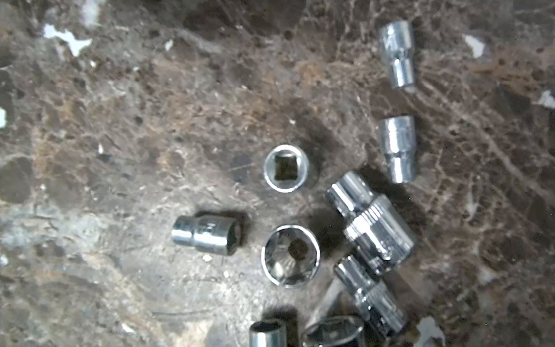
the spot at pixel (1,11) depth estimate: 14.4 centimeters
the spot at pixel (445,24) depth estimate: 10.1 centimeters
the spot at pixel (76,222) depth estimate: 13.4 centimeters
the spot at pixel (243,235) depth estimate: 11.8 centimeters
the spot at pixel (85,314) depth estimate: 13.2 centimeters
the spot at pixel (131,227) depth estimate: 12.8 centimeters
